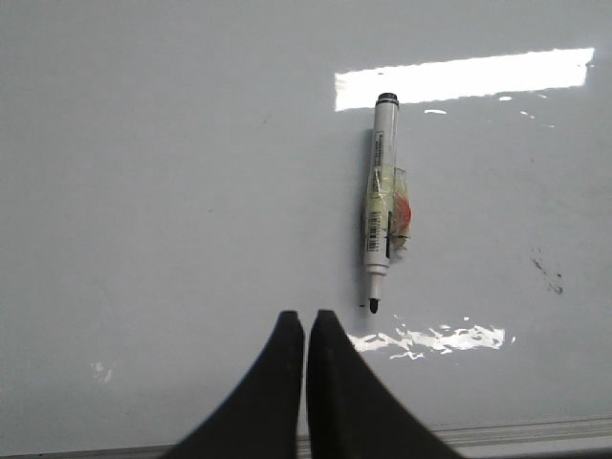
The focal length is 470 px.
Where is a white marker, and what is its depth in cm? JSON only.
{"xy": [381, 182], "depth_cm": 28.6}
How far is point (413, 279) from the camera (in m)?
0.291
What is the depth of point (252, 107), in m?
0.329
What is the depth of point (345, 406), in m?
0.074
